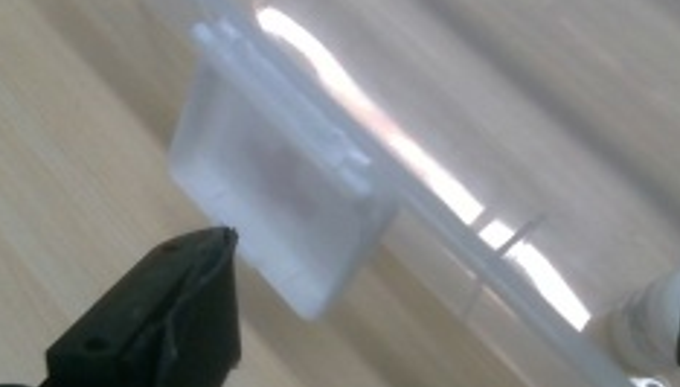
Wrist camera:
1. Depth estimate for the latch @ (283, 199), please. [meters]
about 0.184 metres
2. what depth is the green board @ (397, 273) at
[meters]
I don't see any green board in this image.
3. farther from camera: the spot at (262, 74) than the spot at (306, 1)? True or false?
false
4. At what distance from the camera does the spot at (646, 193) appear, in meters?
about 0.239 metres
